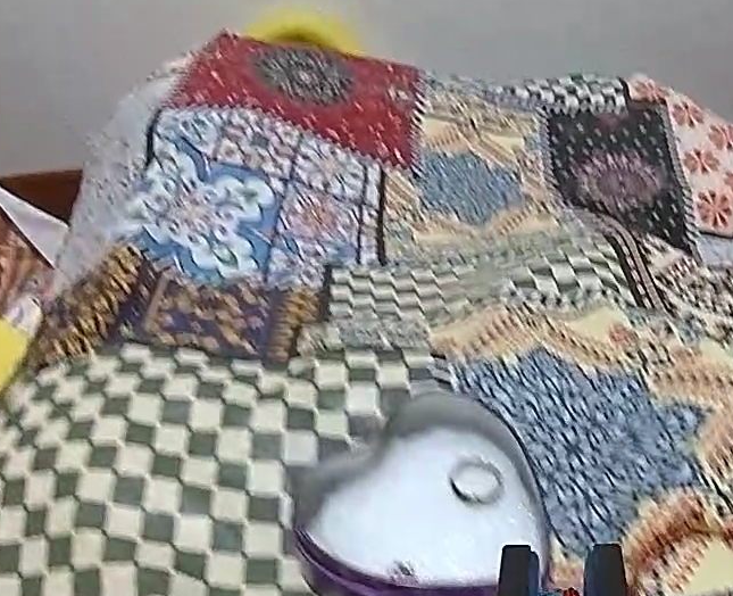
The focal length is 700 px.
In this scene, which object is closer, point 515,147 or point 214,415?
point 214,415

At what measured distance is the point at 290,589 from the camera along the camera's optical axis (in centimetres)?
25.6

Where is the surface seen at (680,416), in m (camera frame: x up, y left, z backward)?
(-0.057, -0.151, -0.311)

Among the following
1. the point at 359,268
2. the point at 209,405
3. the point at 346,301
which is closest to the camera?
the point at 209,405

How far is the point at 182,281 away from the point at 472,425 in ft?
0.82

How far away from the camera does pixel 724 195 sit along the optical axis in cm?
64.8

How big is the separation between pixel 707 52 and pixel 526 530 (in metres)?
1.48

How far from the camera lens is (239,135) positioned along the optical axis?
1.919ft

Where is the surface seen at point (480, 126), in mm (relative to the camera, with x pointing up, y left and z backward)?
(184, -115, -730)

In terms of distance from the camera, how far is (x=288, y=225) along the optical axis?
21.45 inches

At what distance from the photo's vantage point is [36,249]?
0.87 m

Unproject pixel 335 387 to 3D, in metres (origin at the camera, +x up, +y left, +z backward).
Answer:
(-0.042, 0.015, -0.333)

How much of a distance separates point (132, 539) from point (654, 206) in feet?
1.87

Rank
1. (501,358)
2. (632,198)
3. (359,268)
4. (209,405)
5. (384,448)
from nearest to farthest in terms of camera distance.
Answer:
(384,448)
(209,405)
(501,358)
(359,268)
(632,198)

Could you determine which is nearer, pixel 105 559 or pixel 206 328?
pixel 105 559

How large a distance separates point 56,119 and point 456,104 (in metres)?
1.09

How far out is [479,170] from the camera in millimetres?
684

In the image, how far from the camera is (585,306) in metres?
0.41

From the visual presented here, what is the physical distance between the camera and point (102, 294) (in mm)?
411

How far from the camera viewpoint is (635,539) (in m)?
0.25

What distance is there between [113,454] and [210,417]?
49 mm

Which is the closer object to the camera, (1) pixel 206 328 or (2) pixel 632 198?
(1) pixel 206 328

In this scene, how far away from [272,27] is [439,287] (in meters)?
1.05
